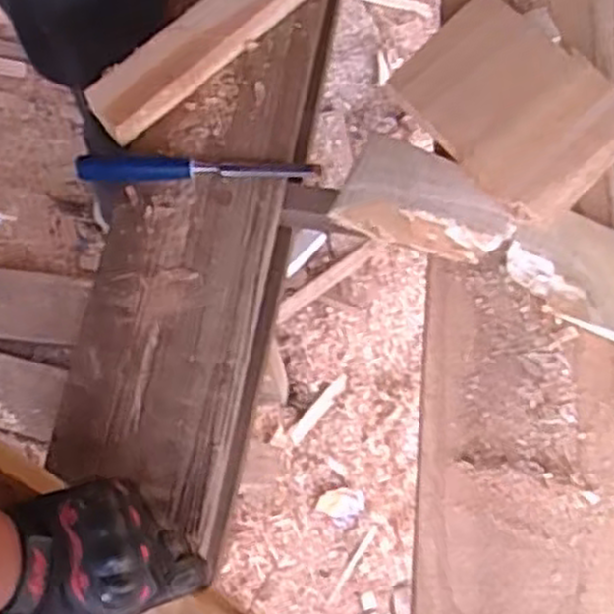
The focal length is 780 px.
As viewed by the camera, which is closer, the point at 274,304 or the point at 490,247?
the point at 490,247

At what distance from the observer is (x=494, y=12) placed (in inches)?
28.68

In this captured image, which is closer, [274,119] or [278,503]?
[274,119]

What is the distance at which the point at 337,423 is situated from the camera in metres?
1.373

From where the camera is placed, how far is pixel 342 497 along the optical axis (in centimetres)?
138.6

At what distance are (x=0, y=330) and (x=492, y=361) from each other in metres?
0.914

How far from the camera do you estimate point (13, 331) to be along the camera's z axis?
4.272 ft

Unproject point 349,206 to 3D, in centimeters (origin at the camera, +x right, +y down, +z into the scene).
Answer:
(3.8, -9.0, 70.3)

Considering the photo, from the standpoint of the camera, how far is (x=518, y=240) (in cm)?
69.9

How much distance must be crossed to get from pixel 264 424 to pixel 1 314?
48.0 centimetres

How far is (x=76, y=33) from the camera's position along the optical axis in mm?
822

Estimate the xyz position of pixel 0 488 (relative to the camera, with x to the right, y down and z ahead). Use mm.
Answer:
(-214, 127, 534)

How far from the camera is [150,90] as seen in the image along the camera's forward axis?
0.719 m

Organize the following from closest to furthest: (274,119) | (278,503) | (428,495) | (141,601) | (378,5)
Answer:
(141,601) < (428,495) < (274,119) < (278,503) < (378,5)

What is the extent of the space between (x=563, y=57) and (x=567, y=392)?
0.992 ft

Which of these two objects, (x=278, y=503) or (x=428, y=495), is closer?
(x=428, y=495)

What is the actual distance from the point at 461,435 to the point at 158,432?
10.39 inches

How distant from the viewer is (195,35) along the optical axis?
2.387ft

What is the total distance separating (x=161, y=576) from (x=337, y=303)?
87.7 centimetres

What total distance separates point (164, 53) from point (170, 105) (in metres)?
0.047

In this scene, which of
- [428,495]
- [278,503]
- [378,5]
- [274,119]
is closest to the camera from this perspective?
[428,495]

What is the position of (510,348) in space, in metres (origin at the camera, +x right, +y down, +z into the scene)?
(0.179, 0.037, 0.689)

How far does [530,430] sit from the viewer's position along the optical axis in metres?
0.669
